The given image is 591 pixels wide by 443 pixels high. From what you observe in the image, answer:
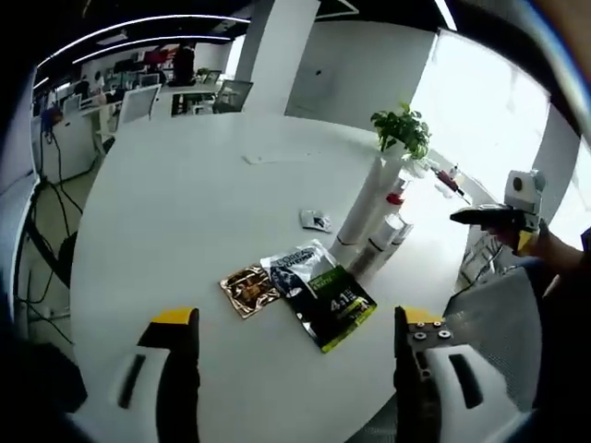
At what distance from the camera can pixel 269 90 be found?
241.5cm

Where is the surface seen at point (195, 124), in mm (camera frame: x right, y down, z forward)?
(-443, -418, 672)

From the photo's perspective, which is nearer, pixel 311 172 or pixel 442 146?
pixel 311 172

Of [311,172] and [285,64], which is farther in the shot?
[285,64]

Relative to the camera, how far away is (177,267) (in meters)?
0.232

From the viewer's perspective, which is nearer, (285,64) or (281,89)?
(285,64)

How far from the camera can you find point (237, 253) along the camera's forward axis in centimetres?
28.1

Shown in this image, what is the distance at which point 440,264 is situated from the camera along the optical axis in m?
0.393

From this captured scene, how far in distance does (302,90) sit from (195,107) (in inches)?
86.88

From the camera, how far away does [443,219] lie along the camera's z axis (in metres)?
0.616

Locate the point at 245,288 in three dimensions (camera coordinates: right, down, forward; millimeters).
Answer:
(-71, 88, 241)

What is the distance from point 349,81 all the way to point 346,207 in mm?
2966

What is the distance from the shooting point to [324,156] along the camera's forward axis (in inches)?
26.92

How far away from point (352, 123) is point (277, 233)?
9.457 ft

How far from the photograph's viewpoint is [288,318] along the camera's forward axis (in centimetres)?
22.7

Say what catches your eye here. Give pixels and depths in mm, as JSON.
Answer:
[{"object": "gold sachet", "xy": [247, 289], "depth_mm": 241}, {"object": "small silver sachet", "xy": [315, 219], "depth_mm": 385}, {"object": "red collar", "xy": [394, 197], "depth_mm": 270}, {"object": "round white table", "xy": [185, 203], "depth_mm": 326}, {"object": "potted plant", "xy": [400, 128], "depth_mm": 862}, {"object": "tall white tube", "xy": [365, 203], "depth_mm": 257}]

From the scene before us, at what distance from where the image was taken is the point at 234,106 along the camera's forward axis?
1.756m

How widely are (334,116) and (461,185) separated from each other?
2.171 metres
